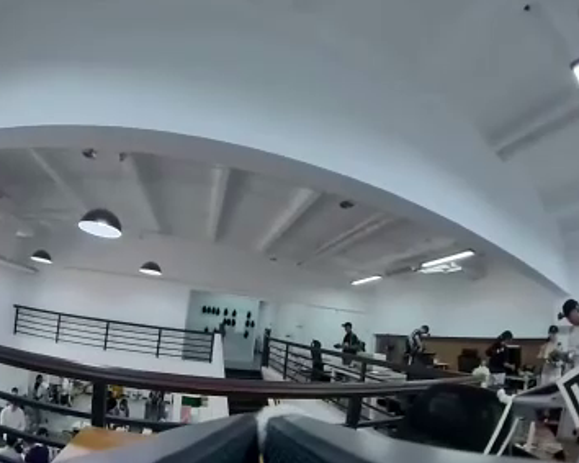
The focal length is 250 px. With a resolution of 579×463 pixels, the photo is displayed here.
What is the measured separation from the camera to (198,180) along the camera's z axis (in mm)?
4115

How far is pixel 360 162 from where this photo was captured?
1558 mm

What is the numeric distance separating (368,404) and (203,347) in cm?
463.4

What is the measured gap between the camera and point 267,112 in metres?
1.431

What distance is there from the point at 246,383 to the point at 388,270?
18.166 ft

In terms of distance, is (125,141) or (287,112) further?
(287,112)

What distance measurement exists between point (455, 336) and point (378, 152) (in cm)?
501.0

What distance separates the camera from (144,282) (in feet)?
18.263

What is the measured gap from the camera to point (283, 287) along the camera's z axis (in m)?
6.574

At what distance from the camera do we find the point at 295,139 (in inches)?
55.88

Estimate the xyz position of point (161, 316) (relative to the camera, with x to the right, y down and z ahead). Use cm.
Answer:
(-325.3, 204.1, 542.6)

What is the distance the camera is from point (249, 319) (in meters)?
6.470

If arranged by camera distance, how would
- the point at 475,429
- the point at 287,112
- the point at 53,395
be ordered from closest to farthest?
the point at 475,429, the point at 287,112, the point at 53,395

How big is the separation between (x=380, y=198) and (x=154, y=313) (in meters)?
5.908

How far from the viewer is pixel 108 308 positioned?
4992 mm

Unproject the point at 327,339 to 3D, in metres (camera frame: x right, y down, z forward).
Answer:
(1.138, 2.963, 6.413)

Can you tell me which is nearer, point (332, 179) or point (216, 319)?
point (332, 179)

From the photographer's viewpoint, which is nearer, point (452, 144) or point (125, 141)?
point (125, 141)

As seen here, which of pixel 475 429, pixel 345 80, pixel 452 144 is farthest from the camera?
pixel 452 144

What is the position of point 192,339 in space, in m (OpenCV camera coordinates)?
(-2.515, 2.715, 5.580)

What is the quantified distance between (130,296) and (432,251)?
7.343 meters

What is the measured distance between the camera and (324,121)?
1.582 meters

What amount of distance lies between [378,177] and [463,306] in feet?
16.073
